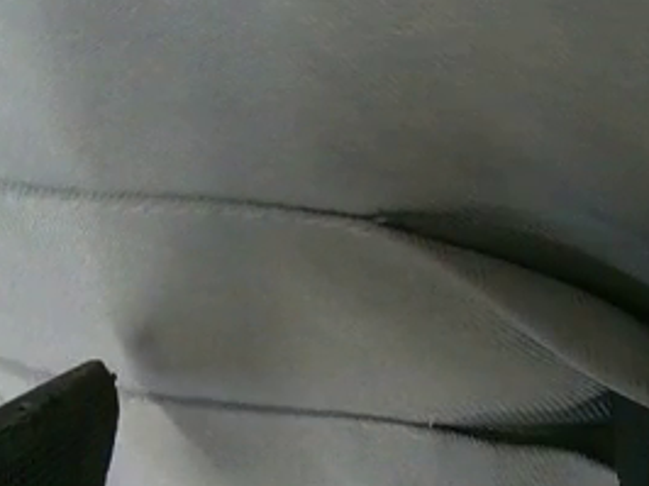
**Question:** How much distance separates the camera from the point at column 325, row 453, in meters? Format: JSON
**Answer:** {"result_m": 0.170}

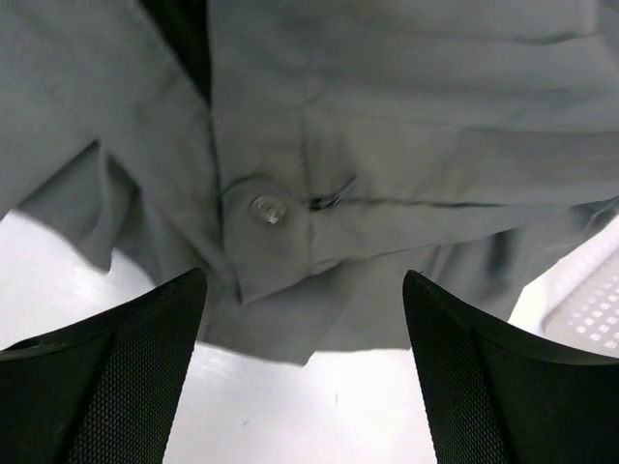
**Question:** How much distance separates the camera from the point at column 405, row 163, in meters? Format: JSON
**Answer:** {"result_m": 0.177}

